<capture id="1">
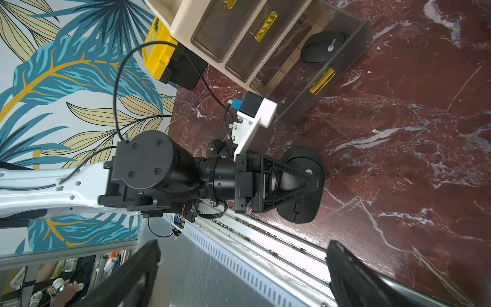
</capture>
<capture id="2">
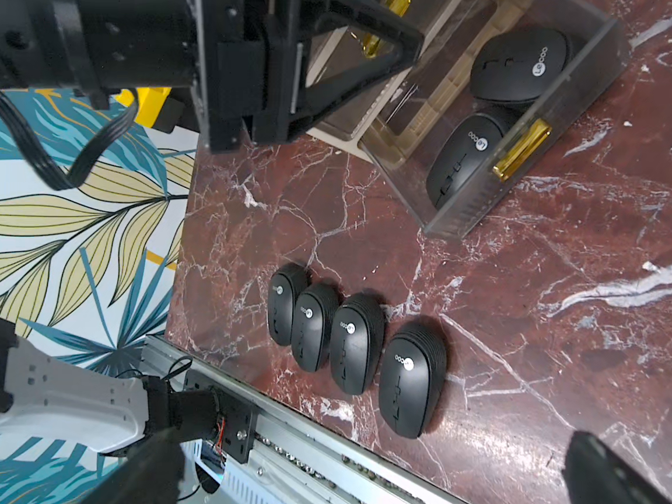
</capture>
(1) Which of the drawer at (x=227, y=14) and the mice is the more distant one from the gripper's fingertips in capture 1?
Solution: drawer
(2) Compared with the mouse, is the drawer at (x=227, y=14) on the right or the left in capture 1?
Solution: left
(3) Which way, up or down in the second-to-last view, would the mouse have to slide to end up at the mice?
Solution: down
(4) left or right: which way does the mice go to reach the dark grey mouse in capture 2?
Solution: right
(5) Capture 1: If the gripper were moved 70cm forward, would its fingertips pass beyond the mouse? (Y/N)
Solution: Y
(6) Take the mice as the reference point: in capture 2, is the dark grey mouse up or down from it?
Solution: up
